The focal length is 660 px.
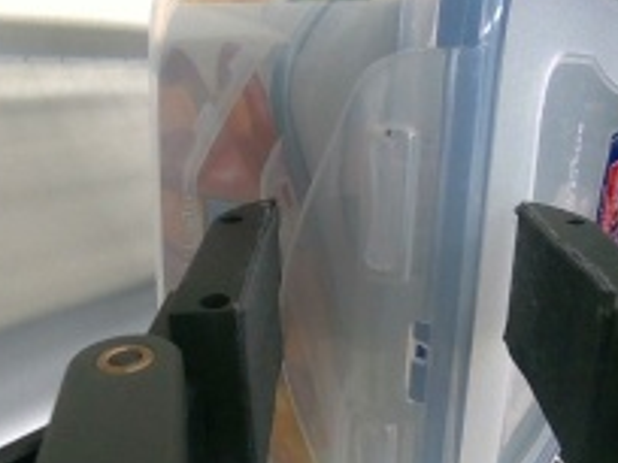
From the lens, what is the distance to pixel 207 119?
0.155 metres

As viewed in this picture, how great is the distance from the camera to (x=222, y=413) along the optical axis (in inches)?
3.36

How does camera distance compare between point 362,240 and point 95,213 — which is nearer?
point 362,240

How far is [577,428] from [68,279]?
31.4 cm

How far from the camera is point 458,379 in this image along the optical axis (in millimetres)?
122

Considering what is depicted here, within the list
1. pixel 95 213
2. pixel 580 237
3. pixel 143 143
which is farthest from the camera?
pixel 143 143

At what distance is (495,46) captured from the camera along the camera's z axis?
102 mm

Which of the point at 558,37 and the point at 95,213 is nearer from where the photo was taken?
the point at 558,37

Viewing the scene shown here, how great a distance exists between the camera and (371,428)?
5.07 inches

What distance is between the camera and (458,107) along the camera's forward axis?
0.102 metres

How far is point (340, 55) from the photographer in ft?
0.399

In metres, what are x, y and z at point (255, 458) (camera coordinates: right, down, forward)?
(-0.007, 0.031, 0.088)

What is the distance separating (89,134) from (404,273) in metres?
0.346

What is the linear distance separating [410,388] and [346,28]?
67 mm

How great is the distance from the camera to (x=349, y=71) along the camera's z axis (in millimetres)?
120

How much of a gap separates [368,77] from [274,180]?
0.036m

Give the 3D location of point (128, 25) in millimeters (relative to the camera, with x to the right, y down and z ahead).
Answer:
(-129, -148, 494)

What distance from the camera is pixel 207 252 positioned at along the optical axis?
0.099 meters

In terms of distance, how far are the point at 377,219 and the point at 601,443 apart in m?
0.053

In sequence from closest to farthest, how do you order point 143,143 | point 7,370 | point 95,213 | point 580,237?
point 580,237 → point 7,370 → point 95,213 → point 143,143

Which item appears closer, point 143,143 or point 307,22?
point 307,22

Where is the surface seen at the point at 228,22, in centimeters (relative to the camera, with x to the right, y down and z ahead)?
(-1.7, -4.4, 14.4)

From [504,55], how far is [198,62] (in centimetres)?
7.4
